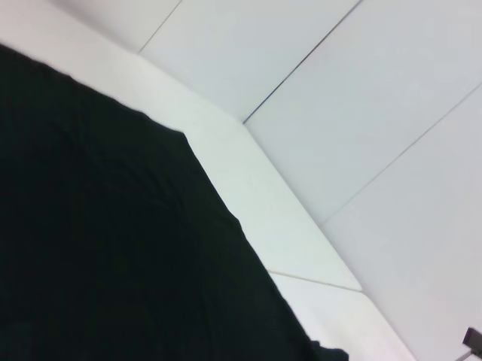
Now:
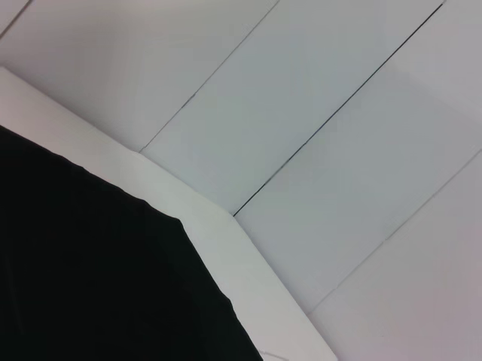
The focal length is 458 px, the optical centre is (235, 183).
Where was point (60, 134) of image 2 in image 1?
[44, 35]
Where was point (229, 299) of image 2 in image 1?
[237, 220]
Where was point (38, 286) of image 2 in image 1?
[16, 224]
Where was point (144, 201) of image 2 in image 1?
[142, 113]
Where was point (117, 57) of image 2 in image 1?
out of view
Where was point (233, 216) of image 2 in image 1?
[243, 123]
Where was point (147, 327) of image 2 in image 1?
[147, 260]
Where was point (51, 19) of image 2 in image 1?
out of view
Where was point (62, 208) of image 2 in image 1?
[46, 127]
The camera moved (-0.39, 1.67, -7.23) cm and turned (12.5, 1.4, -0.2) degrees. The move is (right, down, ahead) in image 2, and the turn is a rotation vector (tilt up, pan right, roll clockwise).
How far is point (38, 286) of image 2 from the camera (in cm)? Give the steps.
Match in image 1: (16, 224)
Lens distortion: small
With the camera's turn undone = (16, 224) rotated by (-12.5, -1.4, 0.2) degrees = (-9, 329)
Disparity in x = -9 - 38 = -47 px
Pixels from centre = -9 - 235 = -244 px
Depth = (focal length · move right - pixels from centre · move ahead) / disparity = (458 · (-0.39) - (-244) · (-7.23)) / (-47) = (-178.62 - 1764.12) / (-47) = -1942.74 / (-47) = 41.3 cm
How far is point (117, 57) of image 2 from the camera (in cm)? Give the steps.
Match in image 1: out of view, so can't triangulate
Estimated depth ≈ 92.1 cm
